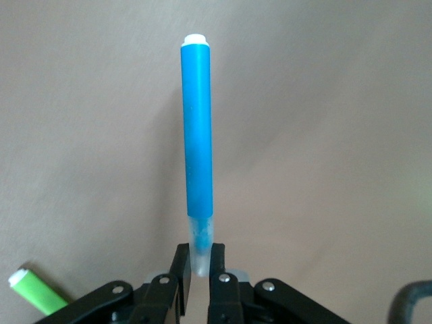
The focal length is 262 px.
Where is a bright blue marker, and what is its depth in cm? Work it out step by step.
Pixel: (197, 149)
Edges: (194, 34), (205, 276)
Size in pixels = √((205 − 194)² + (276 − 34)²) = 242 px
Physical size ≈ 13.2 cm
Distance from the camera = focal length × physical size / size in pixels = 262 × 13.2 / 242 = 14.3 cm
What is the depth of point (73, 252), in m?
0.227
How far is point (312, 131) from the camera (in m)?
0.264
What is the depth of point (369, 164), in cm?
29.1
